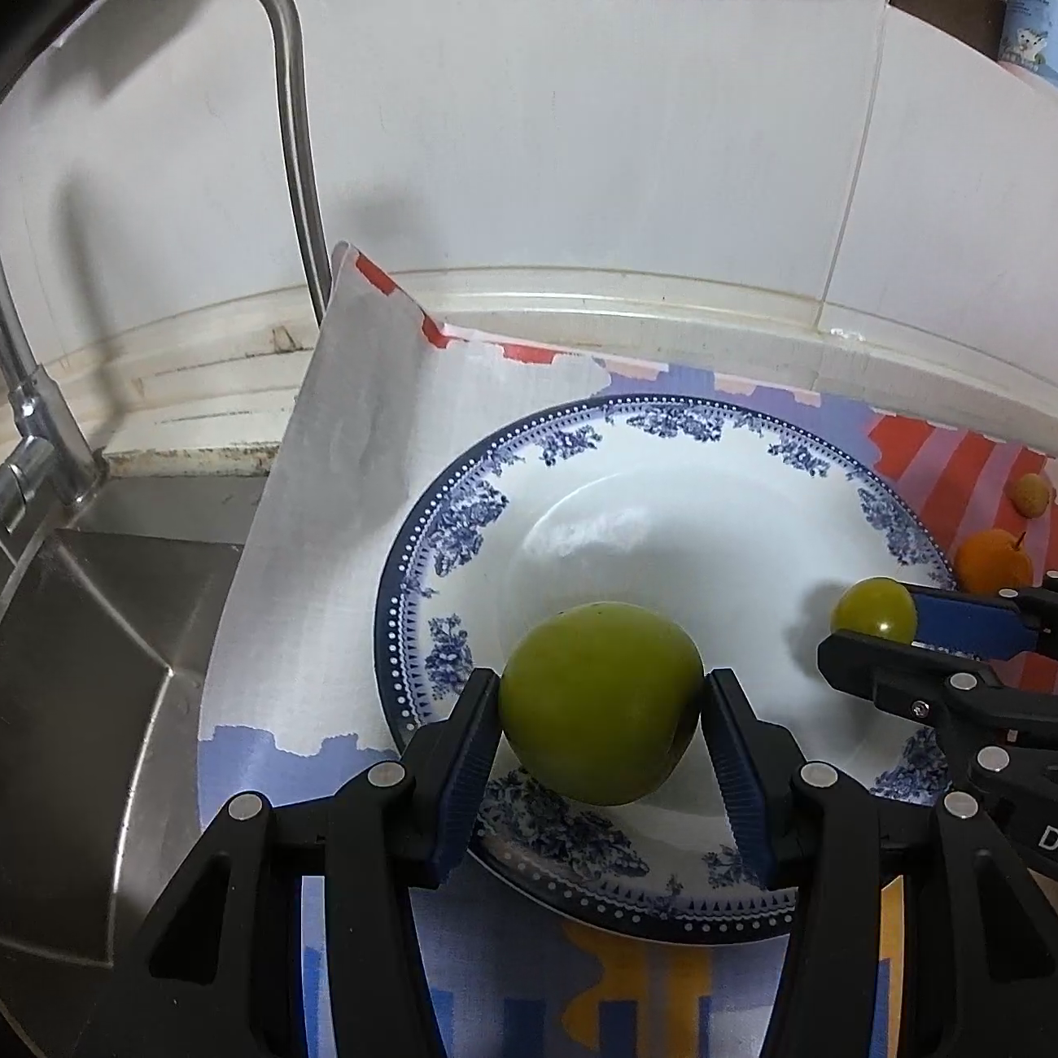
Horizontally in the image, the orange located at (994, 560) is, relative to the green apple located at (600, 684), to the right.
Carrying the green apple located at (600, 684) to the small green fruit located at (876, 608) means a horizontal move to the right in the frame.
In this photo, the way the orange located at (994, 560) must go, left or right, to reach the blue-rimmed white plate located at (718, 516) is left.
depth from camera, the orange located at (994, 560) vs the green apple located at (600, 684): farther
